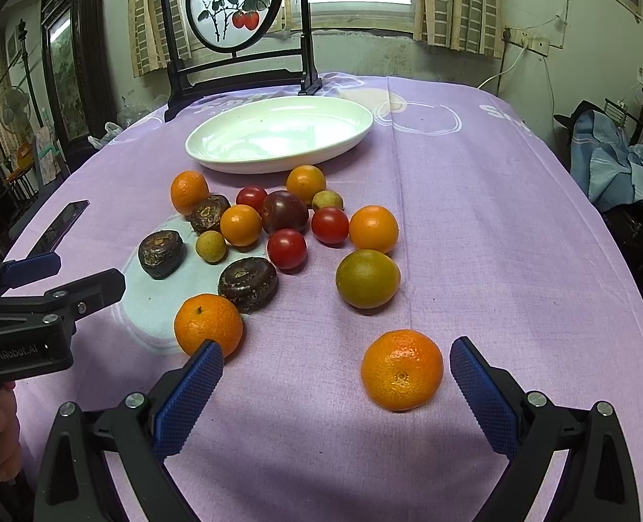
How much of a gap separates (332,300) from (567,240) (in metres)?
0.245

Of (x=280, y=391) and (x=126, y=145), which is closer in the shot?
(x=280, y=391)

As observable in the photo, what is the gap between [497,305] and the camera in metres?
0.171

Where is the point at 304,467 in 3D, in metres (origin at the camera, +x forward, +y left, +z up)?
(0.119, 0.011, -0.108)

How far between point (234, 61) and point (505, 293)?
65.3 centimetres

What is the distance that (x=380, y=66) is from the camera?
93.6 cm

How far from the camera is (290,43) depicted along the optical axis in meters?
0.913

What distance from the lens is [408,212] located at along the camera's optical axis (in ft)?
0.806

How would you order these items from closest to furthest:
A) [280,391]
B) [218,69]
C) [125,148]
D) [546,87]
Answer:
1. [280,391]
2. [125,148]
3. [546,87]
4. [218,69]

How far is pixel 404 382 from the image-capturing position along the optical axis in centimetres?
12.2

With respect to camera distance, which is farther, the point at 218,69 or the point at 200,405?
the point at 218,69

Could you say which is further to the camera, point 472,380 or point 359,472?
point 359,472

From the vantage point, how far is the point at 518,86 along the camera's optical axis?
2.605 feet

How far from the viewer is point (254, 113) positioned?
16.63 inches

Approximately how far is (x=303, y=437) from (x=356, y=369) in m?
0.051

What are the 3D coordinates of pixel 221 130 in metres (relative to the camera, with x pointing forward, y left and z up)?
(0.392, 0.160, 0.206)

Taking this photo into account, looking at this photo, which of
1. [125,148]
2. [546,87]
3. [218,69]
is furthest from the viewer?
[218,69]

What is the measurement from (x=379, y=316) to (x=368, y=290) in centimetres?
2.4

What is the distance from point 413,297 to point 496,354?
0.071 meters

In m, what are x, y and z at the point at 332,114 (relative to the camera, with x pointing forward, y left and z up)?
(0.397, -0.014, 0.228)

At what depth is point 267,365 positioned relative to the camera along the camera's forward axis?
16.2 centimetres

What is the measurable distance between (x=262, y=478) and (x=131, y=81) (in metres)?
1.825

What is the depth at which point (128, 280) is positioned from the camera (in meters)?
0.215
